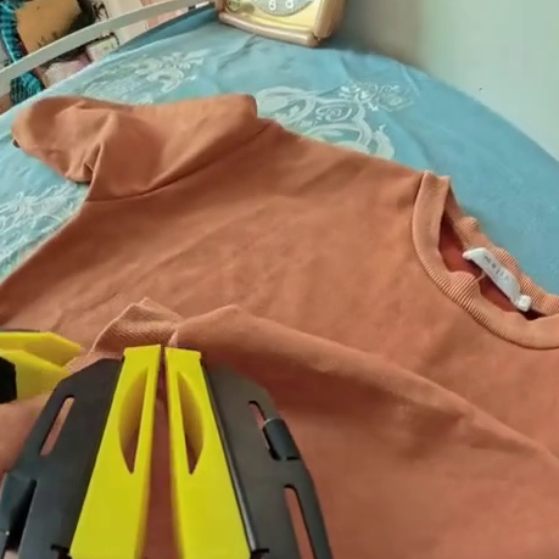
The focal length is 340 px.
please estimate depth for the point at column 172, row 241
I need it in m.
0.383 meters.
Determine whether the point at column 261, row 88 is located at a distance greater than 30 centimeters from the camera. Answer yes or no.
Yes.
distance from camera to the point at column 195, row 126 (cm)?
44.6 centimeters.
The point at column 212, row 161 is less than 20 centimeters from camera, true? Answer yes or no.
No.
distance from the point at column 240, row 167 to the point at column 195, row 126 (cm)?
8.9 centimeters.
